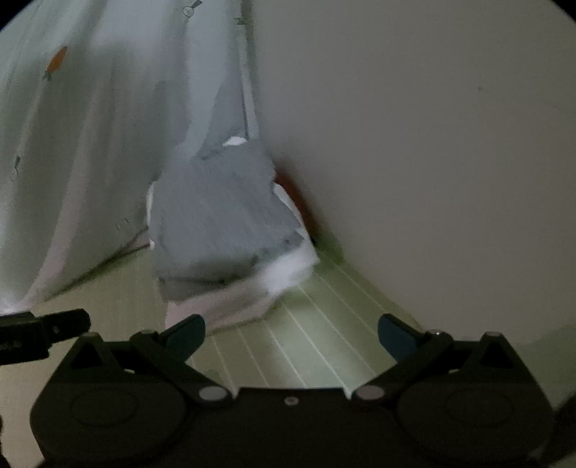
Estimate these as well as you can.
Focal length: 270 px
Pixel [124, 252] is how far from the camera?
Approx. 55.1 cm.

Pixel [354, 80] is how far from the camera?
Approx. 26.5 cm.

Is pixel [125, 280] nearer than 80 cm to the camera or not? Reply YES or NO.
YES.

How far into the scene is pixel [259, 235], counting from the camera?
Approx. 41.3 cm.

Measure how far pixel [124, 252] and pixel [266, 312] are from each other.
Approx. 40.9 cm.

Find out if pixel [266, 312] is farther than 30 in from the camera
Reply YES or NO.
NO.

